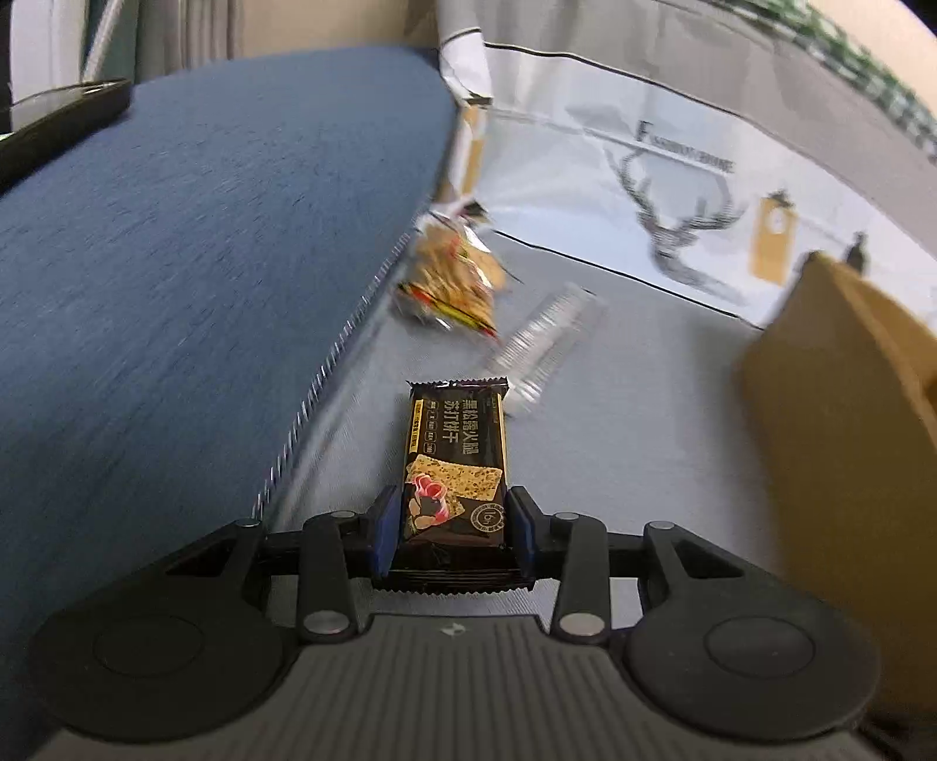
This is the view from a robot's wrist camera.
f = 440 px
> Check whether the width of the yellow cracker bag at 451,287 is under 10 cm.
Yes.
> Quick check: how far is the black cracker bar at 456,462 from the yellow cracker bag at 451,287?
0.157 m
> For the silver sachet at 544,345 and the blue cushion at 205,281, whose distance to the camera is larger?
Looks like the silver sachet.
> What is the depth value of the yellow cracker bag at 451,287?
0.277 m, roughly.
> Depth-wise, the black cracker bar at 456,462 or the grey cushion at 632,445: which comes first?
Going with the black cracker bar.
